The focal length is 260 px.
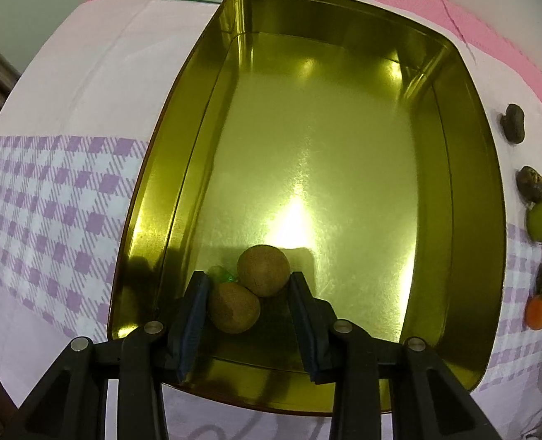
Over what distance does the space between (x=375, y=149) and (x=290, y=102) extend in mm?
62

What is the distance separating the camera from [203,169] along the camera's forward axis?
13.8cm

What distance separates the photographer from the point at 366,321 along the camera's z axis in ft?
0.412

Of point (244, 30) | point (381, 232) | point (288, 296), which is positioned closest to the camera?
point (288, 296)

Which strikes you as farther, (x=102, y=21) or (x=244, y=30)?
(x=102, y=21)

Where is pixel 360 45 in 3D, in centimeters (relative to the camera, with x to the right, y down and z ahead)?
(7.5, -13.7, 15.9)

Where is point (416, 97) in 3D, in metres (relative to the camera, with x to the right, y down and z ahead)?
(0.116, -0.093, 0.159)

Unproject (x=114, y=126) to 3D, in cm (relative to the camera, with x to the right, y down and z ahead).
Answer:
(-10.9, -6.6, 14.6)

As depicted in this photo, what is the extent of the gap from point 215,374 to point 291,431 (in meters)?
0.060

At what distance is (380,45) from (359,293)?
0.182 m

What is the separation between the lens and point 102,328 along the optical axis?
0.118 metres

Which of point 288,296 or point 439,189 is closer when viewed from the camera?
point 288,296

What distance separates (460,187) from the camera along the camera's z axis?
0.469ft

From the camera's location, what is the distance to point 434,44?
133mm

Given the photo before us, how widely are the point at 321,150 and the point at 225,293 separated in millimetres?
96

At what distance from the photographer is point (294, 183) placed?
140 millimetres

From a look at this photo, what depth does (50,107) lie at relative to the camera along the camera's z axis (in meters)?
0.151

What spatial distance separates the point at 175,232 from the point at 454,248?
172 millimetres

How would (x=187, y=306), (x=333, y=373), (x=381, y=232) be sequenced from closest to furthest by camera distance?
1. (x=333, y=373)
2. (x=187, y=306)
3. (x=381, y=232)

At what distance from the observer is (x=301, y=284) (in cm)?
10.6

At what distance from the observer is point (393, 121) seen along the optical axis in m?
0.152

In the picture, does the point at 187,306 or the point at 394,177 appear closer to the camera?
the point at 187,306

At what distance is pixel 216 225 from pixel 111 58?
189 mm
